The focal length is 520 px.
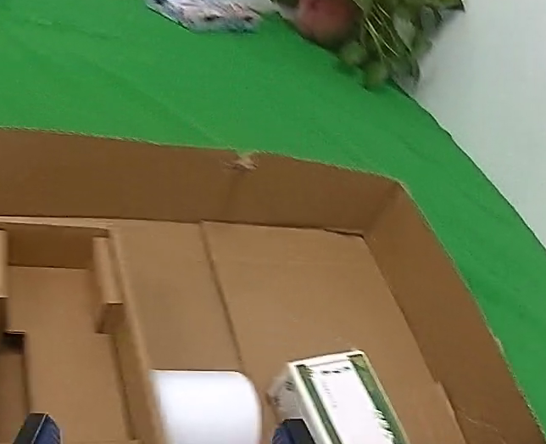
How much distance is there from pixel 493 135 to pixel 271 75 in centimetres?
38.6

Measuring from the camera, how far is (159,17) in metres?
0.80

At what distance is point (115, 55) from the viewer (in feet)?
2.05

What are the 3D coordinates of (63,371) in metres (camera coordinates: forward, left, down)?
(0.231, 0.101, 0.072)

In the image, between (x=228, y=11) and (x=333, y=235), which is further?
(x=228, y=11)

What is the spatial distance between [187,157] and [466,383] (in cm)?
27.3

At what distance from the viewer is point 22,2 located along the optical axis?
0.68m

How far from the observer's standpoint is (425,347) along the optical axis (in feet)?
1.36

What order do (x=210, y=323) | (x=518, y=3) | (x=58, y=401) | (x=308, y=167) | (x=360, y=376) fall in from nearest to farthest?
(x=58, y=401), (x=360, y=376), (x=210, y=323), (x=308, y=167), (x=518, y=3)

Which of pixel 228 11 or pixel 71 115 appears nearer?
pixel 71 115

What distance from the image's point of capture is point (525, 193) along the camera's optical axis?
0.76m

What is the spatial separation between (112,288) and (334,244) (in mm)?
250

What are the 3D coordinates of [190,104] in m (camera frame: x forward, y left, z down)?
(0.582, 0.091, -0.135)

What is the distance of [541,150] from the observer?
0.73m

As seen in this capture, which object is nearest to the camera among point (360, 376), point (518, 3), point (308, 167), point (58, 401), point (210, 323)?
point (58, 401)

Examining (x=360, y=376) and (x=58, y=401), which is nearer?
(x=58, y=401)

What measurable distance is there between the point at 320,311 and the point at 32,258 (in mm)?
215

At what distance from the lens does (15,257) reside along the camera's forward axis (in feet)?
0.86

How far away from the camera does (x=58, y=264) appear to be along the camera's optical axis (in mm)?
277

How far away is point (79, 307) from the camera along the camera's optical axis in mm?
265

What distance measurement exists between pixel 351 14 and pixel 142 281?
75.8 centimetres

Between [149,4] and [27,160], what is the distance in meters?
0.61

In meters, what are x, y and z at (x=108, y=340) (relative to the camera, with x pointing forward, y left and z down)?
(0.256, 0.085, 0.061)
